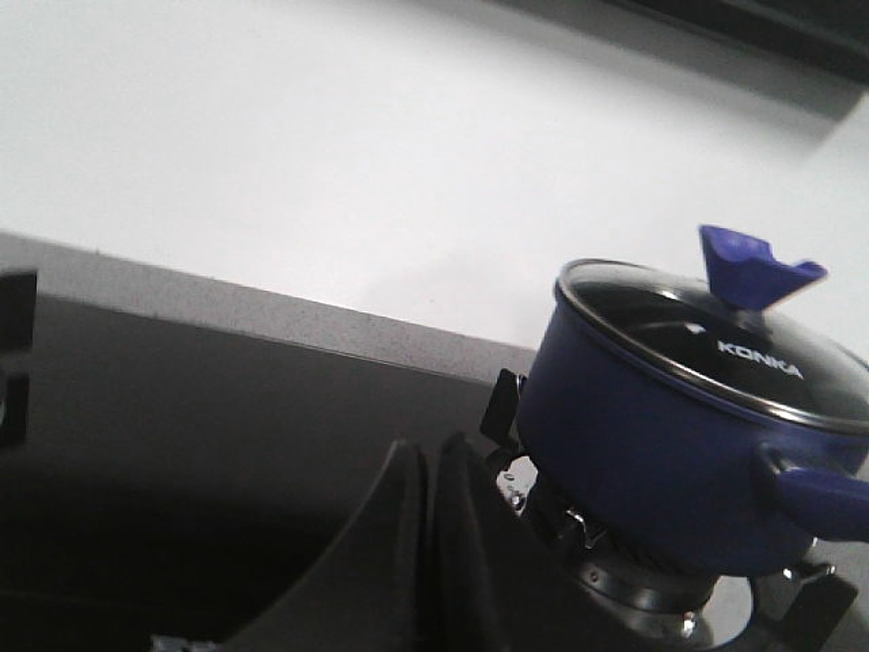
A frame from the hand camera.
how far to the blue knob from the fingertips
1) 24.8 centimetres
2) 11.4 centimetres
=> 1) 24.8 centimetres
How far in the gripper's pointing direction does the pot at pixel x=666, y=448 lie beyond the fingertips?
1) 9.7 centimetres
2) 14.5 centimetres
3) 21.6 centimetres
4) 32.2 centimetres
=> 2) 14.5 centimetres
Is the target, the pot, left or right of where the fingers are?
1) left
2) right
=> 2) right
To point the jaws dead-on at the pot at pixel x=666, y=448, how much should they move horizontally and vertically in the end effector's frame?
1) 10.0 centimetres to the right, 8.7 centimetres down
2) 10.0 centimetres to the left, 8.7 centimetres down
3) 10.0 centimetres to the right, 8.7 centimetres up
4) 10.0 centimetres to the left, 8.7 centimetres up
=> 1) 10.0 centimetres to the right, 8.7 centimetres down
